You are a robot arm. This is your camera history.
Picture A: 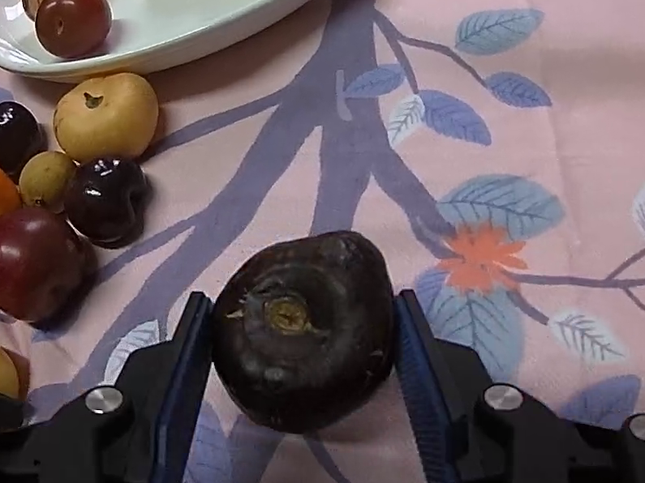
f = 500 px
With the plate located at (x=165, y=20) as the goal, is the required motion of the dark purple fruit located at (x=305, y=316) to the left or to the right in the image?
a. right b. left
b.

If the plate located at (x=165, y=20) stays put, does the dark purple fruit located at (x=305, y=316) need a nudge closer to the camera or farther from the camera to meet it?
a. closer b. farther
b.

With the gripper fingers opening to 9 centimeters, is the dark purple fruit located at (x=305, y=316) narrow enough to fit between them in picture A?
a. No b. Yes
b.

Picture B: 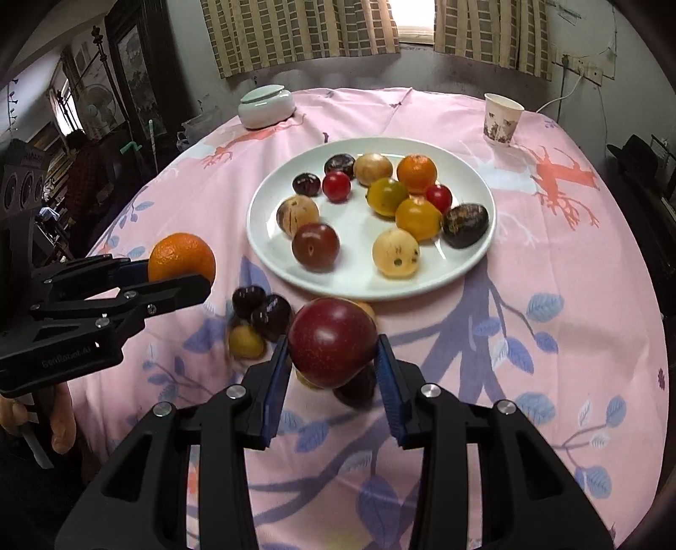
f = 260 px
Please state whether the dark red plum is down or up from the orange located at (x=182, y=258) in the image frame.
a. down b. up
a.

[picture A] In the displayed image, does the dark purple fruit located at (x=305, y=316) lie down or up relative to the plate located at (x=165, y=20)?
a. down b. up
a.

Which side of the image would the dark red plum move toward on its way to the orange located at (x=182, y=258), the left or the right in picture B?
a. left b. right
a.

